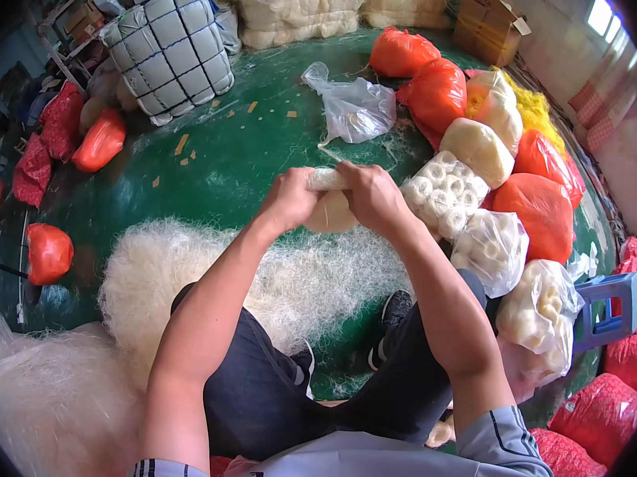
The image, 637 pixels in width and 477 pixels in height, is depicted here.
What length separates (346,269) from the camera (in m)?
0.85

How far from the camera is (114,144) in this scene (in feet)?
3.50

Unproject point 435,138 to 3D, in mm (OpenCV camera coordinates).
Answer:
(550, -467, 985)

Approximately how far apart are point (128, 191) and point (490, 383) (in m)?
1.57

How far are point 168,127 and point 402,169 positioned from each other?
1.32 m

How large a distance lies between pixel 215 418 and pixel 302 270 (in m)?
0.60

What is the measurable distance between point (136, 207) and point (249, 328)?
1.09 meters

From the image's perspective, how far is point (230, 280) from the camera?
28.1cm

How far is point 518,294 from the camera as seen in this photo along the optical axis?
65.1 centimetres

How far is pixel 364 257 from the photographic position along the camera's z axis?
86.9cm

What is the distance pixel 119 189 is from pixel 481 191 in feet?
5.86

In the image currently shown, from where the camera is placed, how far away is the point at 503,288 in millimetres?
621

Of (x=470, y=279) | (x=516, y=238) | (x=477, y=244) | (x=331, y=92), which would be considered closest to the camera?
(x=470, y=279)

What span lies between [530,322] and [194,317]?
919 mm

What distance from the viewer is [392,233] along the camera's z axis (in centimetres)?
31.1

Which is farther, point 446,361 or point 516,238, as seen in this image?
point 516,238

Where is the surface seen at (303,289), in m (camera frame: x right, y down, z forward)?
(-0.049, 0.175, 0.822)

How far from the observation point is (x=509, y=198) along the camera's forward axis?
0.79 metres

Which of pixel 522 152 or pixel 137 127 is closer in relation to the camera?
pixel 522 152

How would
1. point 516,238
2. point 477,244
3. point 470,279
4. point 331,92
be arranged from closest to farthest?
point 470,279
point 516,238
point 477,244
point 331,92

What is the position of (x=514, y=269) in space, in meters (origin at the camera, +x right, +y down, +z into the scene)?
(0.645, 0.102, 0.605)

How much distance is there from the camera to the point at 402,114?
1.12 m
